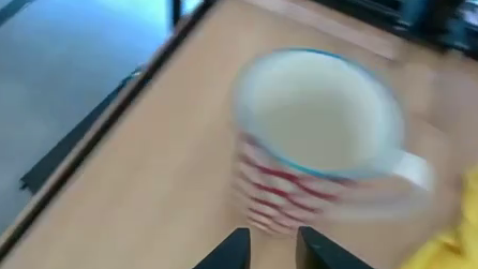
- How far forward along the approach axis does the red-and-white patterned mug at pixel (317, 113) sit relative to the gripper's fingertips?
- roughly 10.0 centimetres
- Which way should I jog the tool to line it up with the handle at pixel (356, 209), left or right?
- right
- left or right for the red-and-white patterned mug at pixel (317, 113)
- right
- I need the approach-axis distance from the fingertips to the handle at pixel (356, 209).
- roughly 31.4 centimetres
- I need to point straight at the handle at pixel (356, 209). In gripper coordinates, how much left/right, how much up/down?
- right: 13.8 centimetres, then down: 13.2 centimetres
